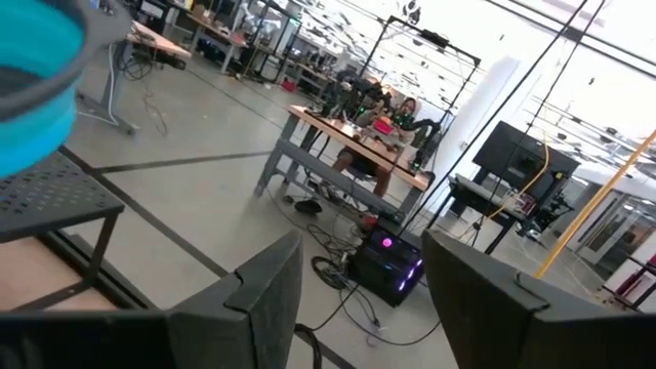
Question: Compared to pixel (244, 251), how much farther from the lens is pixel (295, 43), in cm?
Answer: 316

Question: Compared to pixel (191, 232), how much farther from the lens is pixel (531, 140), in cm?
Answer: 41

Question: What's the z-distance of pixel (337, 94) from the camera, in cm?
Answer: 290

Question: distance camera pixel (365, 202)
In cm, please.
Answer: 270

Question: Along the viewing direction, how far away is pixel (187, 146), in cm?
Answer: 306

